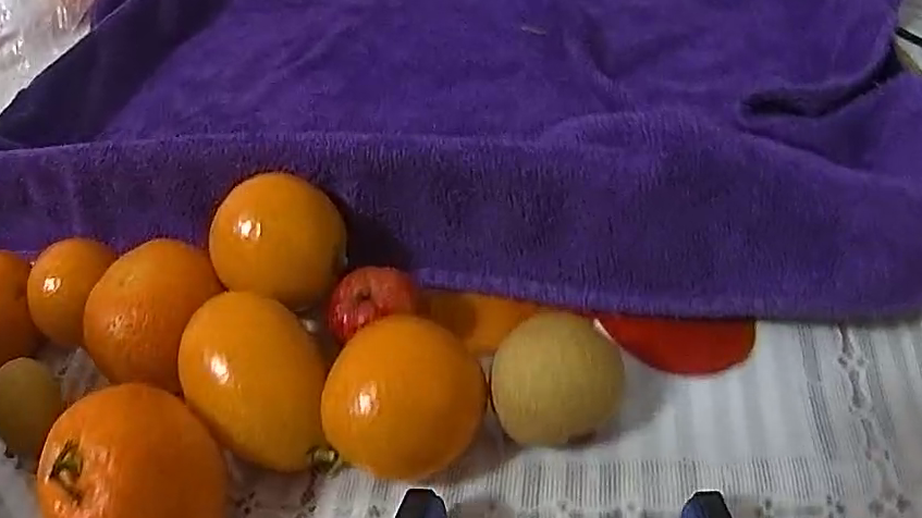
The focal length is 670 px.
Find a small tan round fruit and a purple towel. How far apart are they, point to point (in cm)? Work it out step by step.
Small tan round fruit: pixel (558, 370), depth ≈ 12.7 cm
Purple towel: pixel (625, 188), depth ≈ 13.7 cm
Offset across the image ≈ 4.0 cm
Depth offset = 13.7 - 12.7 = 1.0 cm
Distance = √(offset across the image² + depth offset²) = √(4.0² + 1.0²) = 4.1 cm
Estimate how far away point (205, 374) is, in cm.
12.3
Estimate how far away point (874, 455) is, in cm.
13.4
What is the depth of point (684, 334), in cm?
15.7
